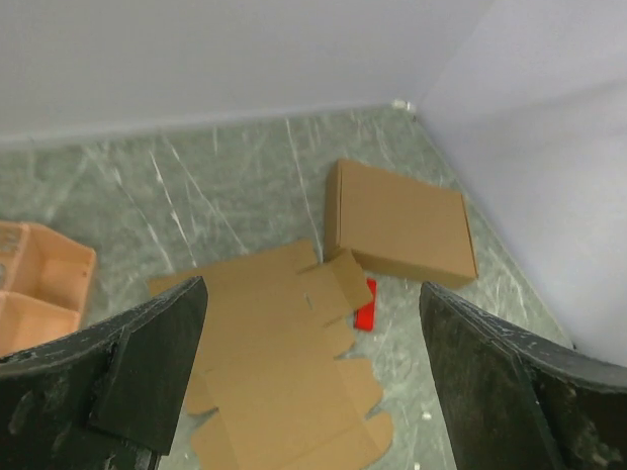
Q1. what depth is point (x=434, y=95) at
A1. 93.5 cm

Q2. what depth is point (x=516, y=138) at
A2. 79.2 cm

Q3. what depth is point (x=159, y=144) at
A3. 65.7 cm

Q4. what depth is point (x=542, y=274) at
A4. 80.5 cm

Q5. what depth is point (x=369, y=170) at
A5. 70.4 cm

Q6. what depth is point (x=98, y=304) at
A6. 50.2 cm

